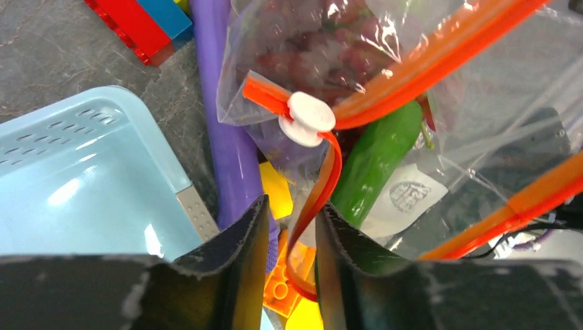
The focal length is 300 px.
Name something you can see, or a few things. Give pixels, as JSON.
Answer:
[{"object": "zipper", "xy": [441, 62]}]

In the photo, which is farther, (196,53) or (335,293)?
(196,53)

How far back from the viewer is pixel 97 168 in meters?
0.219

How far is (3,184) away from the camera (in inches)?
7.93

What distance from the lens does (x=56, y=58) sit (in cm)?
20.7

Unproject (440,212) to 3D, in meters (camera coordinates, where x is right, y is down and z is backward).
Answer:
(0.158, 0.051, -0.324)

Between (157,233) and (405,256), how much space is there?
0.794 feet

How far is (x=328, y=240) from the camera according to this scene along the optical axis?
0.091 m

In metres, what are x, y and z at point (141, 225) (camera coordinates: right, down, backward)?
(-0.121, 0.046, -0.231)

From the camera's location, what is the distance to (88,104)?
145 millimetres

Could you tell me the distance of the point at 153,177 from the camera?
23.1cm

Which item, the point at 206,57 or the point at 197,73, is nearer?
the point at 206,57

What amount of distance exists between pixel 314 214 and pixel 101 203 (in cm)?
18.1

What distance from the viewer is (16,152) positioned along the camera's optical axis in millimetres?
164

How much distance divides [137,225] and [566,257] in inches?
20.47

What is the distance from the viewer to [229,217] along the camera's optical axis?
0.219 metres

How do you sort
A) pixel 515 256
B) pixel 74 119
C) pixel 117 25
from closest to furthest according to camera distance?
pixel 74 119 → pixel 117 25 → pixel 515 256

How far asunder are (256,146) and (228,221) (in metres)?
0.061
